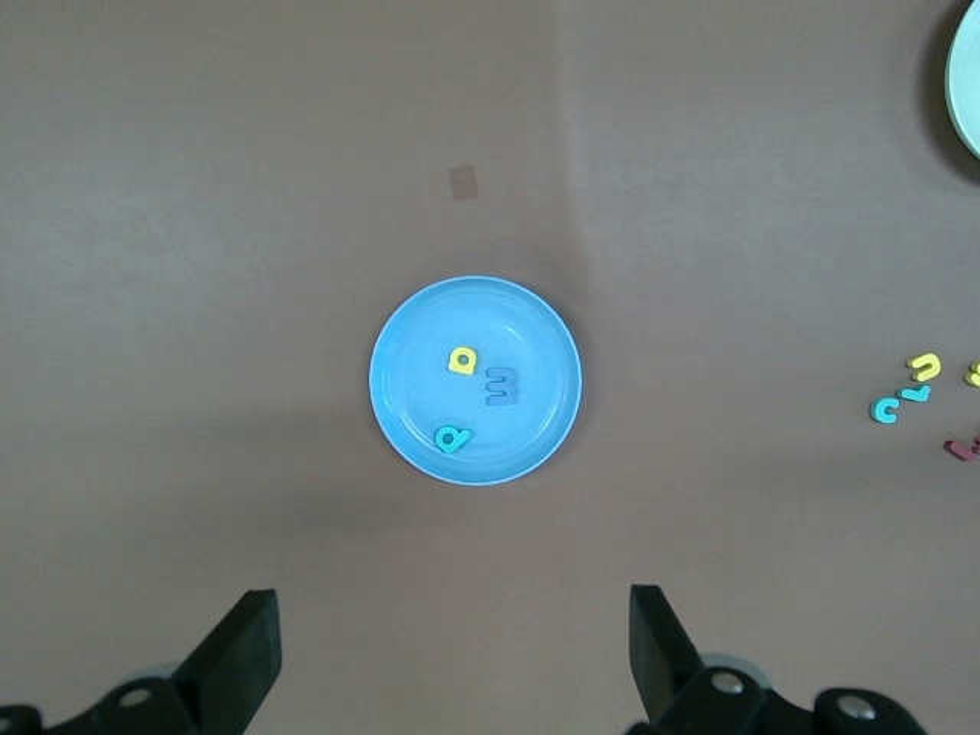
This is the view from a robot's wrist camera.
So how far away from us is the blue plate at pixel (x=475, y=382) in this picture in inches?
About 22.6 inches.

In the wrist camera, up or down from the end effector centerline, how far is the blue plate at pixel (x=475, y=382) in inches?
Up: 0.7 inches.

